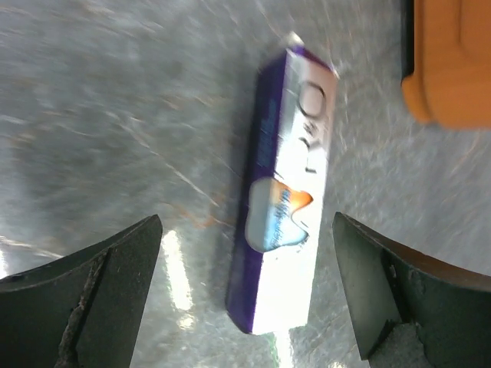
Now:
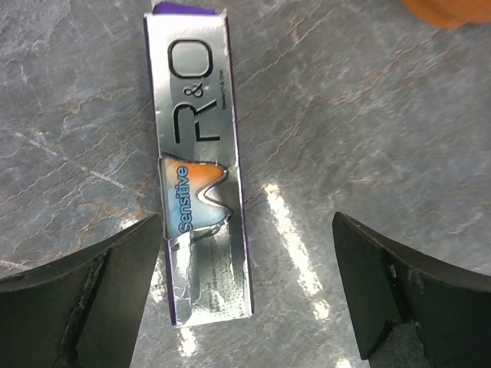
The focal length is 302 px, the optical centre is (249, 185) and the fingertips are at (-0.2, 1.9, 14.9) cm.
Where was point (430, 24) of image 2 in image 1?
[413, 115]
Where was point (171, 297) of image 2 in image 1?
[252, 307]
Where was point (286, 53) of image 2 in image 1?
[338, 107]
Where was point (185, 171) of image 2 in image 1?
[286, 193]
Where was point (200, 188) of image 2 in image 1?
[294, 211]
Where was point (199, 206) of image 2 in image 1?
[290, 226]
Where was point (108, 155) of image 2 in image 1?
[194, 158]
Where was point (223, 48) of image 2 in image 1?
[332, 99]
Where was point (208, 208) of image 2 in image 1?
[295, 229]
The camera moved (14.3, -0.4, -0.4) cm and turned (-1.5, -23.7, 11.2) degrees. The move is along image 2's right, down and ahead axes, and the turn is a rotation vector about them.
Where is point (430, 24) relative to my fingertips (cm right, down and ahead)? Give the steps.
Match in image 1: (413, 115)
Lens distortion: small
Corrected for the turn = (413, 115) rotated by (1.5, 23.7, -11.2) degrees = (611, 16)
Shift in x = 611 - 430 = 181 px
Pixels from centre = 611 - 249 = 362 px
Depth = (focal length · move right - pixels from centre · move ahead) / shift = (302 · 14.3 - 362 · (-0.4)) / 181 = (4318.6 - (-144.8)) / 181 = 4463.4 / 181 = 24.7 cm
Right of the camera ≈ 15.1 cm
Down from the camera ≈ -13.4 cm
Offset = (right, down, depth) - fingertips = (15.1, -13.4, 24.7) - (-0.2, 1.9, 14.9) = (15.3, -15.3, 9.8) cm
Between the fingers? no
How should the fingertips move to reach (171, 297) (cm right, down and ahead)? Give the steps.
Match in image 1: (252, 307)
Lens distortion: small
Corrected for the turn = (252, 307) rotated by (1.5, 23.7, -11.2) degrees = (410, 295)
Shift in x = 410 - 171 = 239 px
Pixels from centre = 410 - 249 = 161 px
Depth = (focal length · move right - pixels from centre · move ahead) / shift = (302 · 14.3 - 161 · (-0.4)) / 239 = (4318.6 - (-64.4)) / 239 = 4383 / 239 = 18.3 cm
Right of the camera = (x - centre x) · depth / focal length = (171 - 249) · 18.3 / 302 = -4.7 cm
Down from the camera = (y - centre y) · depth / focal length = (297 - 185) · 18.3 / 302 = 6.8 cm
Offset = (right, down, depth) - fingertips = (-4.7, 6.8, 18.3) - (-0.2, 1.9, 14.9) = (-4.5, 4.9, 3.4) cm
Between the fingers? no
